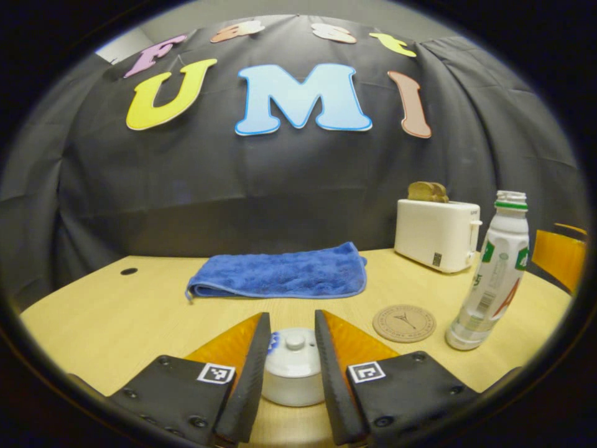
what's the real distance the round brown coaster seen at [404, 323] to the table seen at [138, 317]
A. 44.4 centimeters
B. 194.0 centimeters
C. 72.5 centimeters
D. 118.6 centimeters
A.
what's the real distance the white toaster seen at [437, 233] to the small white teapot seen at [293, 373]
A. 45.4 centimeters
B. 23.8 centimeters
A.
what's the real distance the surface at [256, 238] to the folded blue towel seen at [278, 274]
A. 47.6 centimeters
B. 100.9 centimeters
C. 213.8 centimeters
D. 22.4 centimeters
D.
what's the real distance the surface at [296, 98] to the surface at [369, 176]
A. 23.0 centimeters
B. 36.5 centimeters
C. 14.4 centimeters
B.
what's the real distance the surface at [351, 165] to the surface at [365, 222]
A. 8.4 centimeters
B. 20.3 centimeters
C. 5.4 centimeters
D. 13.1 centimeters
B.
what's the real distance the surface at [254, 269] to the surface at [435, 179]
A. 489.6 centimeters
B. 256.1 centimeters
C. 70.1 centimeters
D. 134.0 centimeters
C.
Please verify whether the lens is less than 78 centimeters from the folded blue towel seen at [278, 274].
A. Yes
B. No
A.
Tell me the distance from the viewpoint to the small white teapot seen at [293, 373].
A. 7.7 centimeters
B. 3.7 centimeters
A.
